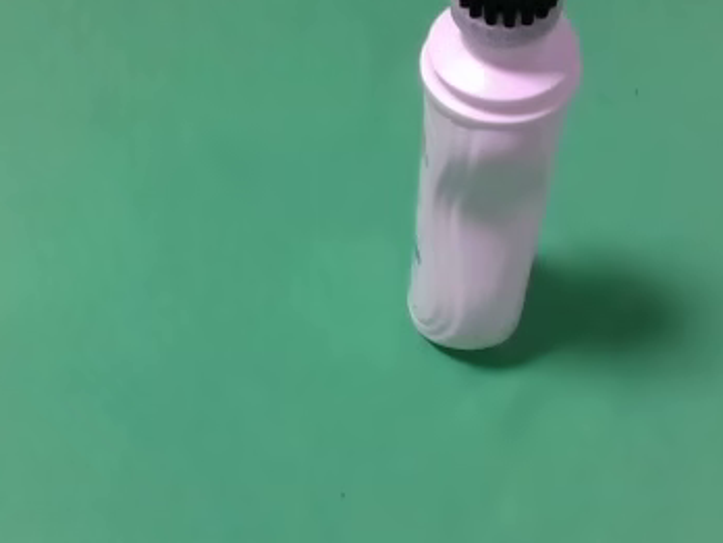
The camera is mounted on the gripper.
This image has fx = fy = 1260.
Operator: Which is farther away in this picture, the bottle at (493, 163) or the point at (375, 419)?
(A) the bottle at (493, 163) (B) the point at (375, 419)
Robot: (B) the point at (375, 419)
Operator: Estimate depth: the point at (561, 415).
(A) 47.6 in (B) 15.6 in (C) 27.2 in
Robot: (B) 15.6 in
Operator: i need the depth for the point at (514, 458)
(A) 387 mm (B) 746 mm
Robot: (A) 387 mm
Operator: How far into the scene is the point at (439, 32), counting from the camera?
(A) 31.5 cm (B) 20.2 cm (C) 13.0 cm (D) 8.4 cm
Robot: (A) 31.5 cm
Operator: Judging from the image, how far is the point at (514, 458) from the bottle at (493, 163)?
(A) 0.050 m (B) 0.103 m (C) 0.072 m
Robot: (B) 0.103 m
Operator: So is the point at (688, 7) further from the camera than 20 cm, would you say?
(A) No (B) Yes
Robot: (B) Yes
